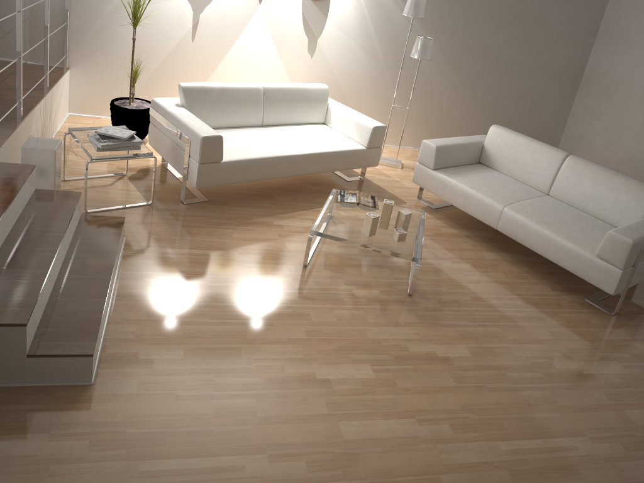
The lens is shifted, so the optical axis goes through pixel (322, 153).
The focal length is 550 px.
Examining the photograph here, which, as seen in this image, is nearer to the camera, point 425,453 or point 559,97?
point 425,453

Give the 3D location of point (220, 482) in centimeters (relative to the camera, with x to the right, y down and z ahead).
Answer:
(-37, 120, 200)

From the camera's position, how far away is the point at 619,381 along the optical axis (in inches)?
117

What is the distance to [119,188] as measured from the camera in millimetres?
4033

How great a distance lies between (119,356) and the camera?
97.9 inches

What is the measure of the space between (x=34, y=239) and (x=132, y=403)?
98 cm

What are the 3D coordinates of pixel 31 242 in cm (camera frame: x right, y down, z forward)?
(-141, 43, 268)

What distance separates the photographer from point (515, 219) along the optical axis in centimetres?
394

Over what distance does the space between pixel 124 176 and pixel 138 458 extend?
8.33 ft

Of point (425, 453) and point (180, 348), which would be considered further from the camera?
point (180, 348)

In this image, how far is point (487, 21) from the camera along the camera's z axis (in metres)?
5.87

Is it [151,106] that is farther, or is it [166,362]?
[151,106]

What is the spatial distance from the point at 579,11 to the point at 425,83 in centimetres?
190

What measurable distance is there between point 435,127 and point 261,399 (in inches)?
170

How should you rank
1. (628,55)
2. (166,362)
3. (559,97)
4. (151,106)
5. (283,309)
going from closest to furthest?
(166,362) → (283,309) → (151,106) → (628,55) → (559,97)

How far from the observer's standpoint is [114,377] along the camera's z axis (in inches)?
93.5

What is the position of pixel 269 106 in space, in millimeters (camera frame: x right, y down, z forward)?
(-450, -401, 4716)

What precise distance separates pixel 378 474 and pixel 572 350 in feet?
5.18

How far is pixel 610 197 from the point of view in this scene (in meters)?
4.03

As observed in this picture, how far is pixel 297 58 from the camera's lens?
18.3ft

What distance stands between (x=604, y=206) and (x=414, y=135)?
8.02ft

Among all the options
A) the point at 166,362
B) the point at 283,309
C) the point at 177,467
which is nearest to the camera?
the point at 177,467

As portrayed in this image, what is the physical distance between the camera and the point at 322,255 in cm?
366
